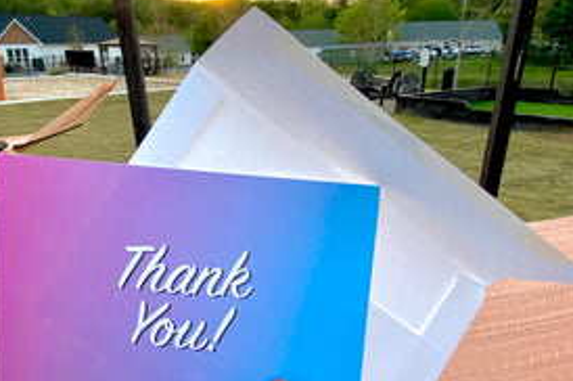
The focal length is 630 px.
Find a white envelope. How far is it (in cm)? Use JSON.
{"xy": [415, 222], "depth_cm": 28.9}
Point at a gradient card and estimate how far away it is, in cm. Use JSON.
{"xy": [176, 294], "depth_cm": 28.7}
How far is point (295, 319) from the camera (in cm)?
28.5
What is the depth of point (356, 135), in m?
0.28
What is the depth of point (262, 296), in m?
0.28
